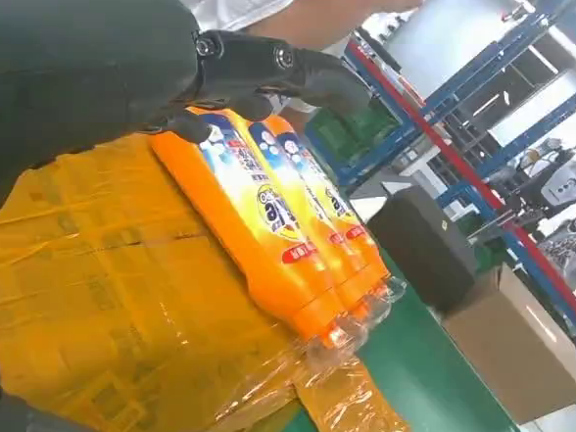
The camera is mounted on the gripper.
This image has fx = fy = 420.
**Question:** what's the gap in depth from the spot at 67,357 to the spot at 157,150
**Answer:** 19.4cm.

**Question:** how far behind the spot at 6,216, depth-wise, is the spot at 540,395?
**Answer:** 45.3cm.

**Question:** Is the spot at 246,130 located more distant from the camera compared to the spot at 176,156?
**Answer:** Yes.

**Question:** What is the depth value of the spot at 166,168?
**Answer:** 44.7cm.

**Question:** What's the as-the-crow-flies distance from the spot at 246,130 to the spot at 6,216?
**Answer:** 28.4cm.

